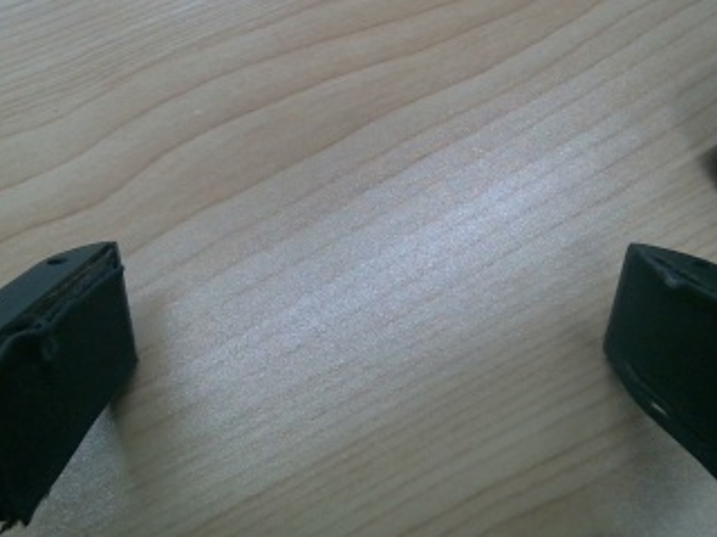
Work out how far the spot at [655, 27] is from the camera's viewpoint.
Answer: 13.6 centimetres.
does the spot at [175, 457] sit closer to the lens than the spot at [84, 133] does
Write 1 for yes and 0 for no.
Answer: 1
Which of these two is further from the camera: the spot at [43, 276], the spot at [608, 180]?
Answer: The spot at [608, 180].
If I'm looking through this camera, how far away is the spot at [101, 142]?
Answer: 11.2 centimetres.
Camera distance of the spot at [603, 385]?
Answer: 9.7 centimetres.
